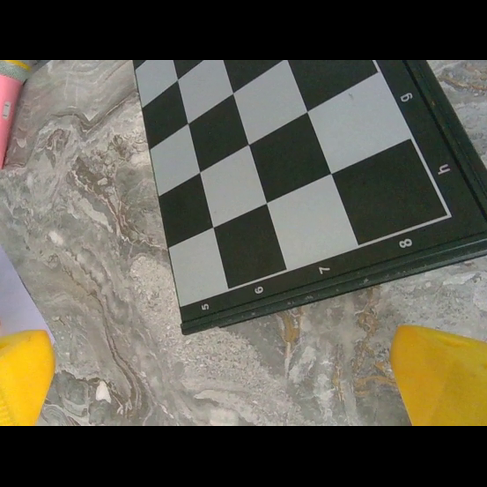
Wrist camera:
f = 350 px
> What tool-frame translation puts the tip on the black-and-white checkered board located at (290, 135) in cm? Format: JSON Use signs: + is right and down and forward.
{"right_cm": 4, "down_cm": -3, "forward_cm": 13}
